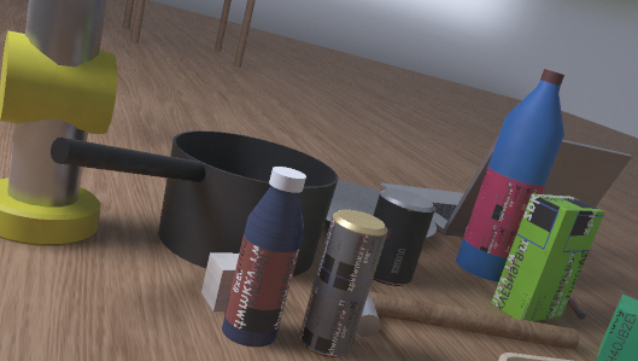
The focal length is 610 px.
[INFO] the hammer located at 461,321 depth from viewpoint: 68.2 cm.
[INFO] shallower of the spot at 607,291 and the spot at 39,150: The spot at 39,150.
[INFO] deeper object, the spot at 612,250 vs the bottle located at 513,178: The spot at 612,250.
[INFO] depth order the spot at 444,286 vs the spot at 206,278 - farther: The spot at 444,286.
